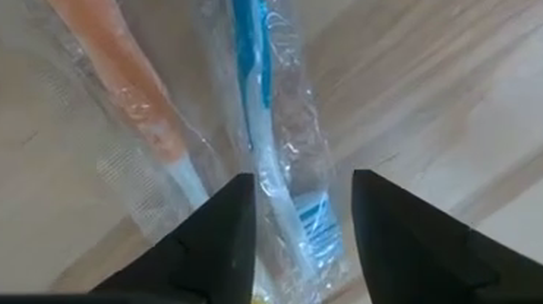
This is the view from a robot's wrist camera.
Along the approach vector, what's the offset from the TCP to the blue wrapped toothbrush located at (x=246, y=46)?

0.9 cm.

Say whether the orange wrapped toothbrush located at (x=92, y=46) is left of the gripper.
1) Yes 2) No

1) Yes

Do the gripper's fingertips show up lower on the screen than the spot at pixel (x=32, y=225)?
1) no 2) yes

1) no

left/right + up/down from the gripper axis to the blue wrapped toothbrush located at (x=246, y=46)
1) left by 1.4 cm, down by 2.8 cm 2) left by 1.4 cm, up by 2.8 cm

2) left by 1.4 cm, up by 2.8 cm

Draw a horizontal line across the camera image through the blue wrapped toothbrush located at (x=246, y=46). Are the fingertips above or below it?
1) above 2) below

2) below

